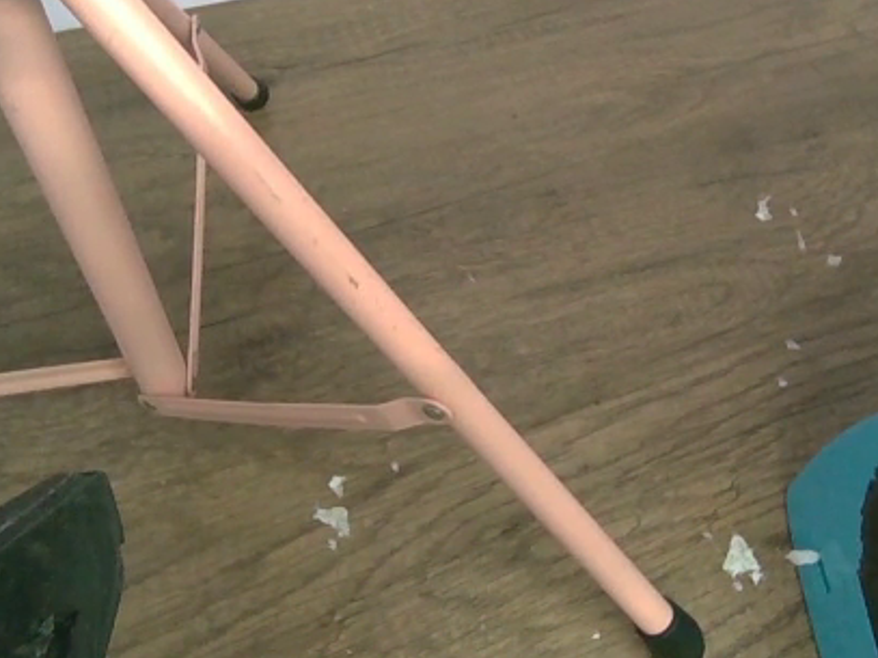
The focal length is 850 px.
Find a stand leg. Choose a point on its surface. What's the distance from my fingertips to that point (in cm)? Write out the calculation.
Where the fingertips would meet: pixel (490, 520), depth ~ 9.5 cm
Stand leg: pixel (14, 42), depth ~ 20.1 cm
Ahead = object depth - fingertip depth = 20.1 - 9.5 = 10.6 cm
Right of the fingertips ~ -11.3 cm
Down from the fingertips ~ -7.5 cm
Distance = sqrt(ahead**2 + right**2 + down**2) = sqrt(10.6**2 + (-11.3)**2 + (-7.5)**2) = 17.2 cm
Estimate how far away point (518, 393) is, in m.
0.384
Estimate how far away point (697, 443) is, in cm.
37.1
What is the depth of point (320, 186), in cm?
46.5
